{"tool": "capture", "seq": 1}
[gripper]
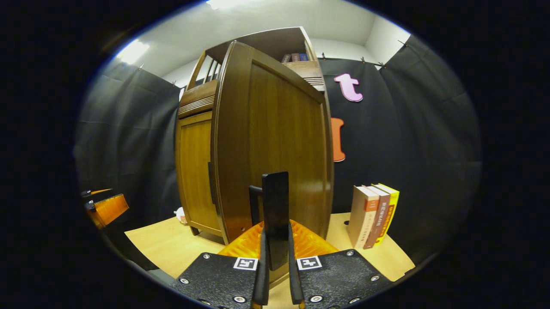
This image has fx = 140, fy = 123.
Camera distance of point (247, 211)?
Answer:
Estimated at 14.7 cm.
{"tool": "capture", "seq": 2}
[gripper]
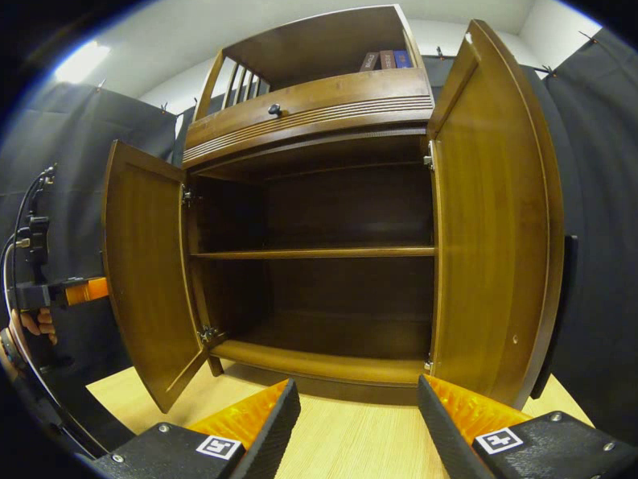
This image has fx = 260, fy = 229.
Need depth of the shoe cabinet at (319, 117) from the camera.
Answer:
It's 41.6 cm away.
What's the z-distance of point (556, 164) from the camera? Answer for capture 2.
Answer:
Close to 7.3 cm.
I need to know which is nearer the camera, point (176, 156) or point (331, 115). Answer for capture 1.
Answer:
Point (176, 156) is in front.
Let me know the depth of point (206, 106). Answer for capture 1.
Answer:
I'd estimate 40.5 cm.
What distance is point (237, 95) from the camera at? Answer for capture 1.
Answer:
Point (237, 95) sits about 13.7 cm away.
